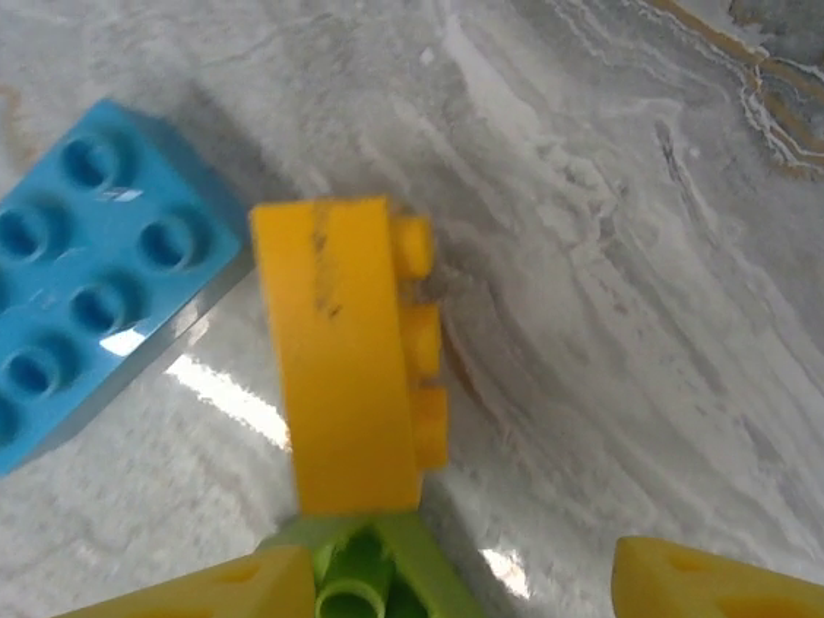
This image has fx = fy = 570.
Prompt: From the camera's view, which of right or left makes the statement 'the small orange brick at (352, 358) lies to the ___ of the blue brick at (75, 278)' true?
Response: right

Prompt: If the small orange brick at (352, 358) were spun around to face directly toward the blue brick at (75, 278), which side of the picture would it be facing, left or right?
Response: left

